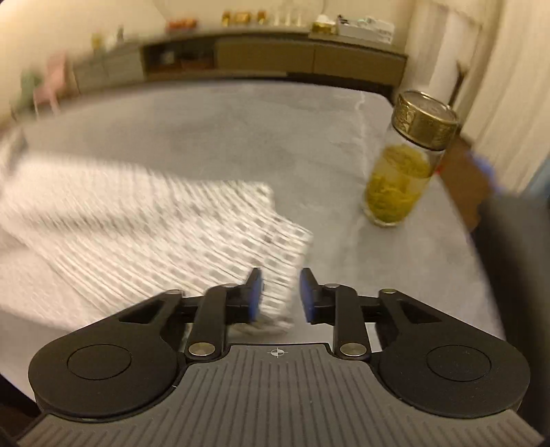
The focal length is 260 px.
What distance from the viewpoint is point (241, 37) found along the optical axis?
118.9 cm

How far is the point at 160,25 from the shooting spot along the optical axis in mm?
1316

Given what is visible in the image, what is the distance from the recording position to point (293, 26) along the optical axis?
4.233 feet

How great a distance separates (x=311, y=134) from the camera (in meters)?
0.389

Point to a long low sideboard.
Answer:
(275, 58)

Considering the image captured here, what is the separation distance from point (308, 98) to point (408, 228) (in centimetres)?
34.2

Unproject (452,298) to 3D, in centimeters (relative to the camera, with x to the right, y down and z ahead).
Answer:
(18.8, 8.2, 22.4)

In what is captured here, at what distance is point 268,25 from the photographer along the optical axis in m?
1.296

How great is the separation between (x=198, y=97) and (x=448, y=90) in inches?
65.06

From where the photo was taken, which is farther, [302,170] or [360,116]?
[360,116]

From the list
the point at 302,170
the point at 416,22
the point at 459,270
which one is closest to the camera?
the point at 459,270

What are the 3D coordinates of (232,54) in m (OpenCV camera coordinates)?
(-0.279, -0.979, 1.239)

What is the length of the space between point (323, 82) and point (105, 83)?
1.515 m

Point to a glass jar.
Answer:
[402,172]

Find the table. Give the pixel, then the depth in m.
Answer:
(241, 131), 0.383 m

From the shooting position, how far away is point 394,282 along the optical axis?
23.6 cm

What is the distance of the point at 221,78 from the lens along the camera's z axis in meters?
1.398

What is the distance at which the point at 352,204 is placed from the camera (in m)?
0.299

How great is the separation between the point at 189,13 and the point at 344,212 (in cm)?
191.0

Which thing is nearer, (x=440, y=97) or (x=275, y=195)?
(x=275, y=195)
